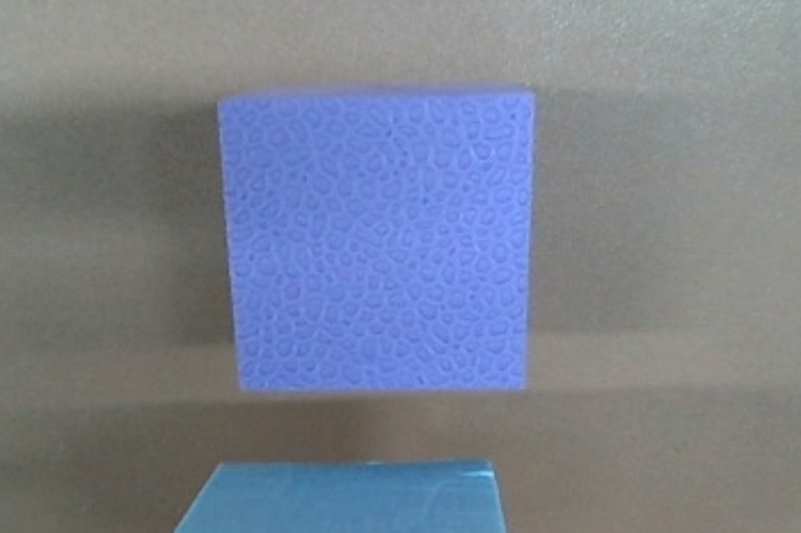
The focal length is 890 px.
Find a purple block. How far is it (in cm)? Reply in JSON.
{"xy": [376, 204], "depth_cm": 17.2}
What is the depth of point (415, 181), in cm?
17.0
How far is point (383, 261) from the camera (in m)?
0.17
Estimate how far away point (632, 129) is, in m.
0.22
